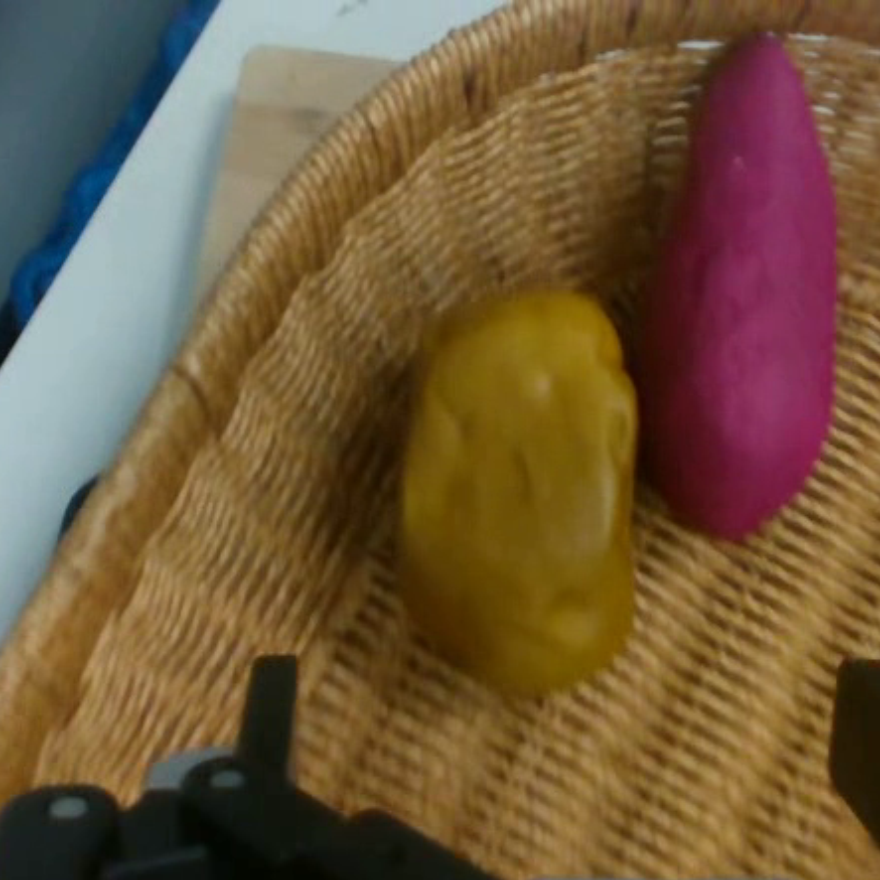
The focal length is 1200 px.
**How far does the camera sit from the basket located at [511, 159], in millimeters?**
The depth is 297 millimeters.

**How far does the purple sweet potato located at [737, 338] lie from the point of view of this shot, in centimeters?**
About 26.4 centimeters.

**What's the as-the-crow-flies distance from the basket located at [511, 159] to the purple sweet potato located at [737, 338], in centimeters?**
About 7.4 centimeters, straight-line.

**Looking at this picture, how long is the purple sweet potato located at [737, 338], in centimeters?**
Around 11.5 centimeters long.

